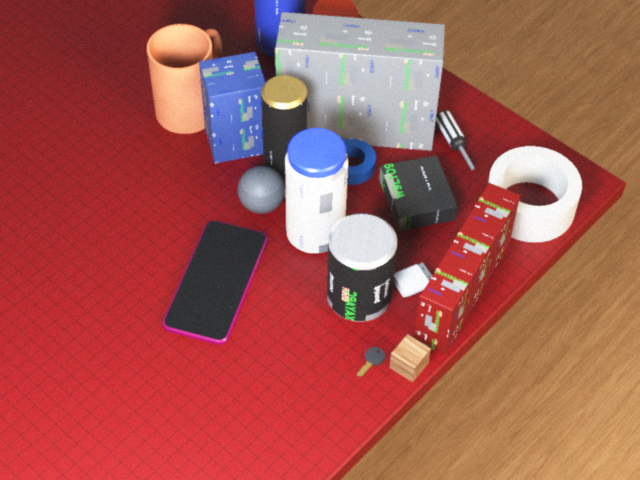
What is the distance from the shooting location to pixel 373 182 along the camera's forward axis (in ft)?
5.023

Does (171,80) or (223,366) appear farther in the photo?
(171,80)

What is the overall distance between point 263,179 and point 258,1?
0.266 meters

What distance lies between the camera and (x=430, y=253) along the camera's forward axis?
146.7cm

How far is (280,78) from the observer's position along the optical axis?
1.449 metres

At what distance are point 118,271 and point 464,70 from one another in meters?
1.675

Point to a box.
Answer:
(466, 268)

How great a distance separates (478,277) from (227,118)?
1.172ft

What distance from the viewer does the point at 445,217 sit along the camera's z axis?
148.7 centimetres

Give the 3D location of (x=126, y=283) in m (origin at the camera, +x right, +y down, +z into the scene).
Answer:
(-0.222, 0.050, 1.436)

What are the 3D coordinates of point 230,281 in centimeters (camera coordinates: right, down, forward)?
(-10.2, 4.7, 143.0)

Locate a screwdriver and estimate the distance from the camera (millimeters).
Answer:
[453, 134], 1552 millimeters

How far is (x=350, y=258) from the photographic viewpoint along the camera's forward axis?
1.325 meters

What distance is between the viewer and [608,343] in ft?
8.220

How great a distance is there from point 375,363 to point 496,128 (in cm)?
38.6

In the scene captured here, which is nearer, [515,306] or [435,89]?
[435,89]

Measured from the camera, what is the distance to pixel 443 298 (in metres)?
1.320

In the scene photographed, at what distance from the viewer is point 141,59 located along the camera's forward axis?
5.421 ft

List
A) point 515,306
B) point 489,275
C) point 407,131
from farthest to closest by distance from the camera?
point 515,306 → point 407,131 → point 489,275
